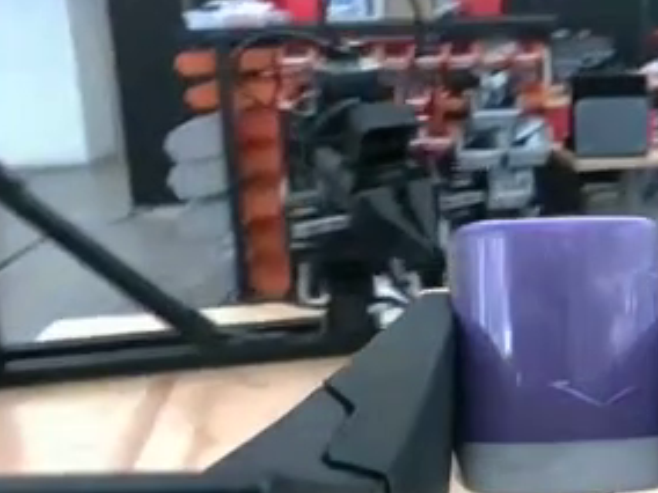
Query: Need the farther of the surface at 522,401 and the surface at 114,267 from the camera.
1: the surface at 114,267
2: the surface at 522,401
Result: 1
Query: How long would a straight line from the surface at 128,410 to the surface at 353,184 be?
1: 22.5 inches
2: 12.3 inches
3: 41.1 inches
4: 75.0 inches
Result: 2
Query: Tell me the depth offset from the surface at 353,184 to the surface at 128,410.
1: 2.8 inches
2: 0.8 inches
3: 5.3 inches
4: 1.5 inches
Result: 3
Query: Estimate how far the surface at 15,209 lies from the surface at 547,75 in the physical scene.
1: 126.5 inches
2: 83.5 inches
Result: 2
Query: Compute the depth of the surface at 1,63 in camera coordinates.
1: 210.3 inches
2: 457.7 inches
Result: 1
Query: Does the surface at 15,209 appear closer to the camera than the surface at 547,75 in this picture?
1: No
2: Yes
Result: 2
